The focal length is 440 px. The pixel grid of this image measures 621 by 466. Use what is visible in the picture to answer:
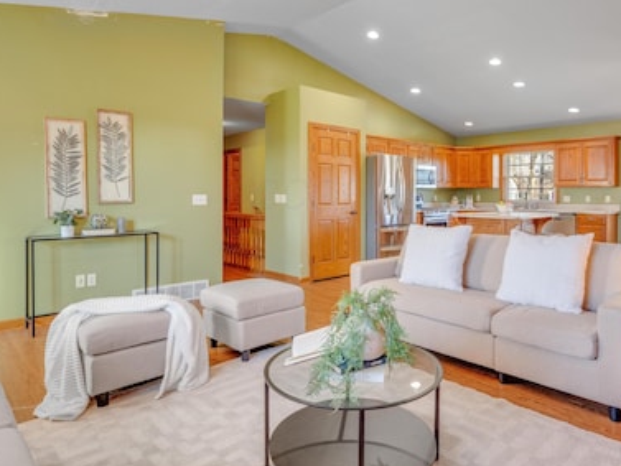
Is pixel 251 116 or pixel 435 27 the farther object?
pixel 251 116

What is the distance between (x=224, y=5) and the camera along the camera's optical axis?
4268mm

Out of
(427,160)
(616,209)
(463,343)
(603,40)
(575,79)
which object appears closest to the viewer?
(463,343)

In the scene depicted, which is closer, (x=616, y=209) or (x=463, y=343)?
(x=463, y=343)

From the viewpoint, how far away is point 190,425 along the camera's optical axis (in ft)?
8.16

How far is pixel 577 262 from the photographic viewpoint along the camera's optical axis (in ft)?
8.61

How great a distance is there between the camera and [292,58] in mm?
6271

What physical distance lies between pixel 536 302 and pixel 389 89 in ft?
17.1

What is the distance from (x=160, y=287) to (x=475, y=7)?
444cm

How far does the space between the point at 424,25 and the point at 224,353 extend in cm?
403

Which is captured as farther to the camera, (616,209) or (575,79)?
(616,209)

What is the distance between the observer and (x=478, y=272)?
10.8 feet

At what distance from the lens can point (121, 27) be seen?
15.0 ft

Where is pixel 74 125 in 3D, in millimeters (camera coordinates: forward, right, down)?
(4464, -2237, -1055)

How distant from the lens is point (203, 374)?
2965 millimetres

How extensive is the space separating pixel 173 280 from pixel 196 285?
0.83ft

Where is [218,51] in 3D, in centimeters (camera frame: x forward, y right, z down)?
(507, -104, -210)

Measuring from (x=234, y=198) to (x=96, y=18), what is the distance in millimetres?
4424

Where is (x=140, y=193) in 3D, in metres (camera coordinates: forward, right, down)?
(4.85, -1.75, -0.44)

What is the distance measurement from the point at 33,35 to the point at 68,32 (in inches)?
11.0

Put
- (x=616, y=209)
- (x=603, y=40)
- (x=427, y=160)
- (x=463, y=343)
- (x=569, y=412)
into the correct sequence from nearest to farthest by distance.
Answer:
1. (x=569, y=412)
2. (x=463, y=343)
3. (x=603, y=40)
4. (x=616, y=209)
5. (x=427, y=160)

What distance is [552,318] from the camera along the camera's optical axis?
98.9 inches

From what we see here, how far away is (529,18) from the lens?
4212 mm
